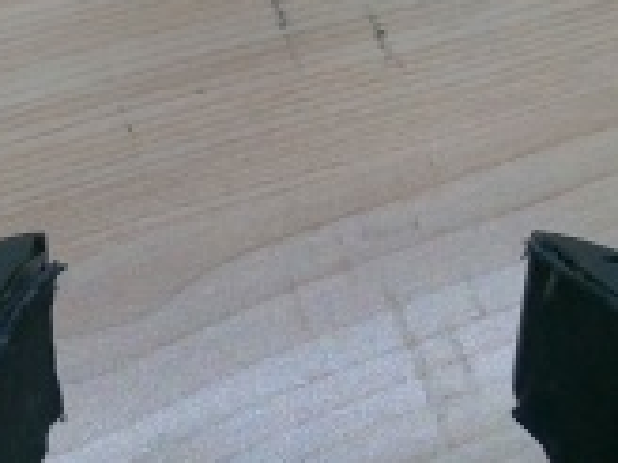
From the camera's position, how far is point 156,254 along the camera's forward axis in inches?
6.89

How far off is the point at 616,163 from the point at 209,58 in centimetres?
9.5

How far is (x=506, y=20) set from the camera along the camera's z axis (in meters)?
0.203

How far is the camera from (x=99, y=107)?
7.46 inches

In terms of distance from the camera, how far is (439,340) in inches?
6.69

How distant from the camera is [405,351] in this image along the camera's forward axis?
16.9 centimetres

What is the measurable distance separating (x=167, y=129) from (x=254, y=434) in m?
0.073

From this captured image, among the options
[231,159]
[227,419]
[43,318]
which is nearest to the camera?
[43,318]

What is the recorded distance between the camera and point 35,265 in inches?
3.73

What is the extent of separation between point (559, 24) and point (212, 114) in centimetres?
8.5

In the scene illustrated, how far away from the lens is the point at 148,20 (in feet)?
0.656

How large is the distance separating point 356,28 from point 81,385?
0.106 m

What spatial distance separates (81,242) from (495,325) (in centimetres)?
8.9

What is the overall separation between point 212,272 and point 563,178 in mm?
79

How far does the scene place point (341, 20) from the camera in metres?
0.201

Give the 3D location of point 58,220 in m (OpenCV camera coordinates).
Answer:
(-0.056, -0.003, 0.178)

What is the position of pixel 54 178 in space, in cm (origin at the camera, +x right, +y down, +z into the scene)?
(-5.8, -1.2, 18.2)

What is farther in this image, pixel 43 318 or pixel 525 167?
pixel 525 167

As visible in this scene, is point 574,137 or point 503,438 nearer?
point 503,438

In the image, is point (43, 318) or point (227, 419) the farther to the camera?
point (227, 419)

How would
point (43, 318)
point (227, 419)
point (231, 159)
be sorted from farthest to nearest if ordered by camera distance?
1. point (231, 159)
2. point (227, 419)
3. point (43, 318)

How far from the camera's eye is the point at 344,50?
19.8 cm

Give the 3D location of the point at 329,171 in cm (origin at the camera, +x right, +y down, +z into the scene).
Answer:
(0.4, -1.3, 18.5)
